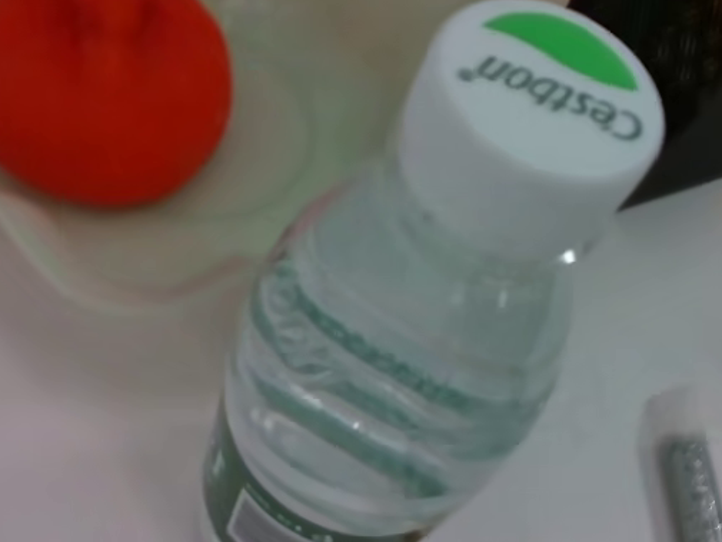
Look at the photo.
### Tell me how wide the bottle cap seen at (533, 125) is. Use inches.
1.2 in

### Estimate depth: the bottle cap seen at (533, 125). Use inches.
4.1 in

